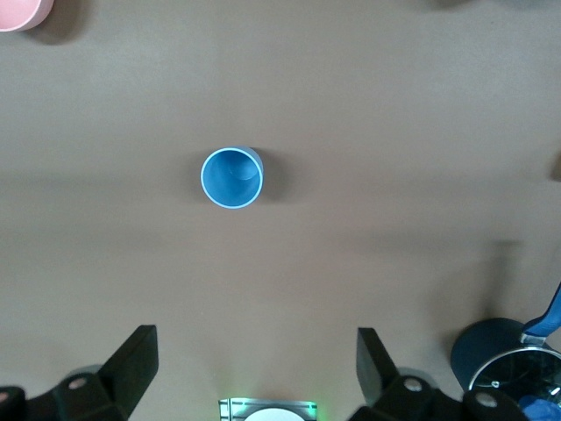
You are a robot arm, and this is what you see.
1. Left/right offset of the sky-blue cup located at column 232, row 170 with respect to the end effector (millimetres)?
63 millimetres left
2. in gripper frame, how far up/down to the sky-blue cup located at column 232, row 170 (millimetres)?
81 millimetres up
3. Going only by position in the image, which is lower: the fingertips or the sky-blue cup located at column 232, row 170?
the fingertips
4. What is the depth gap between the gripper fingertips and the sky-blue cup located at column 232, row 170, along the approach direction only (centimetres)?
37.6 centimetres
